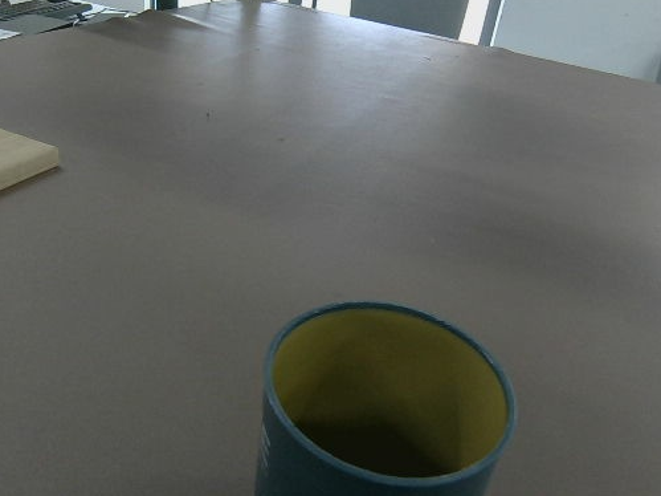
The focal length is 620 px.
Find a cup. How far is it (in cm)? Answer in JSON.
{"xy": [391, 410], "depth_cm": 24.8}
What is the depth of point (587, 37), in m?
2.274
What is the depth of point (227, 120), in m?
0.672
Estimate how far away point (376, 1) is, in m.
2.358
